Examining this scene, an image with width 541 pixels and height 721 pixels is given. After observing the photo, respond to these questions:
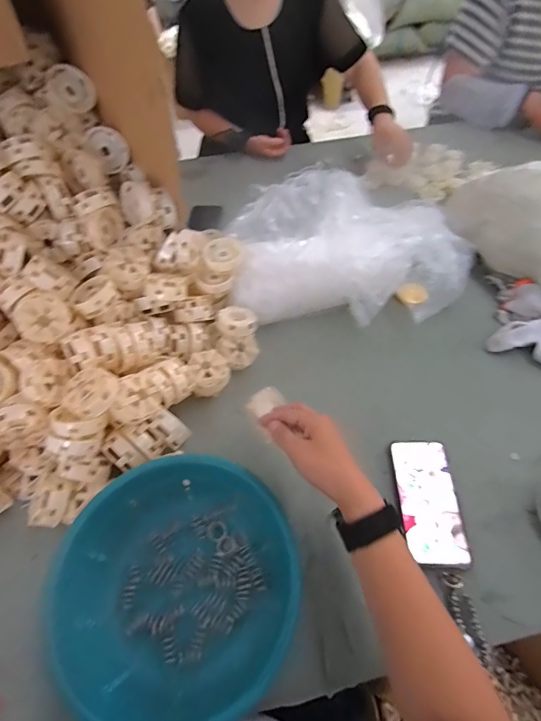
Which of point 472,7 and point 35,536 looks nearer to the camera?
point 35,536

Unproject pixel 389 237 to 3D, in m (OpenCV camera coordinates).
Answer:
(0.211, -0.219, 0.685)

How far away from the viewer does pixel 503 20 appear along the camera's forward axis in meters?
1.060

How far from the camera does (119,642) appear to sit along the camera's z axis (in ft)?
1.378

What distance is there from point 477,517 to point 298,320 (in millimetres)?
406

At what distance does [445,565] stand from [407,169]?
0.910 m

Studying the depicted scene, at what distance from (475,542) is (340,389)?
0.285 meters

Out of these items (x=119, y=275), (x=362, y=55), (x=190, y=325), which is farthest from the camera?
(x=362, y=55)

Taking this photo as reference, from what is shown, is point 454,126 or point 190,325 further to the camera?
point 454,126

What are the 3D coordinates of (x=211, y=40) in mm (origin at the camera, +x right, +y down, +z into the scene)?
(-156, -848, 1021)

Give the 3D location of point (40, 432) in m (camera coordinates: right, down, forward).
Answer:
(-0.298, 0.094, 0.500)

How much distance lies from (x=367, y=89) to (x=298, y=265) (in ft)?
2.170

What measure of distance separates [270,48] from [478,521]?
3.854ft

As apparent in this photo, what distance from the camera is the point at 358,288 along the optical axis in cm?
67.5

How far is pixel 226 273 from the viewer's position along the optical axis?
667 mm

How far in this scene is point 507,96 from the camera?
3.542ft

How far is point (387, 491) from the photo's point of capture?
54.7 centimetres

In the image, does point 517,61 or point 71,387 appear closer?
point 71,387

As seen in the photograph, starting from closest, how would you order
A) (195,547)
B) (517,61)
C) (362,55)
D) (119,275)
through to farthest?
(195,547) → (119,275) → (362,55) → (517,61)

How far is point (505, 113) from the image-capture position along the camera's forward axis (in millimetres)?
1098

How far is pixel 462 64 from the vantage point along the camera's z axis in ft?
3.778

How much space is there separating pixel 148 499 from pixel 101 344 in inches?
8.55

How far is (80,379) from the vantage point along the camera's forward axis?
496 mm
